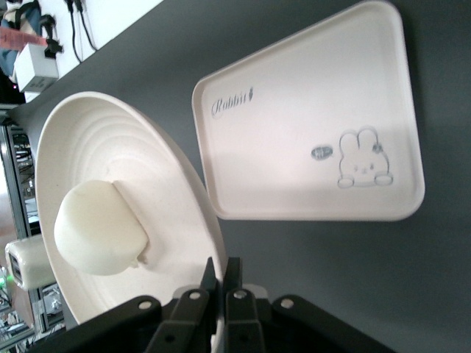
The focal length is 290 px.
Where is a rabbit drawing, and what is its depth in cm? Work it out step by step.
Position in the image: (362, 160)
Edges: (361, 128), (365, 186)
Size in the image = sqrt((365 - 361)^2 + (186 - 128)^2) = 58 px
Actual size ≈ 6.3 cm
Depth = focal length * actual size / size in the image = 290 * 6.3 / 58 = 31.5 cm
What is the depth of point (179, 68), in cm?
47.8
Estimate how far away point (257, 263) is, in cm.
43.4
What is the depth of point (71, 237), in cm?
17.0
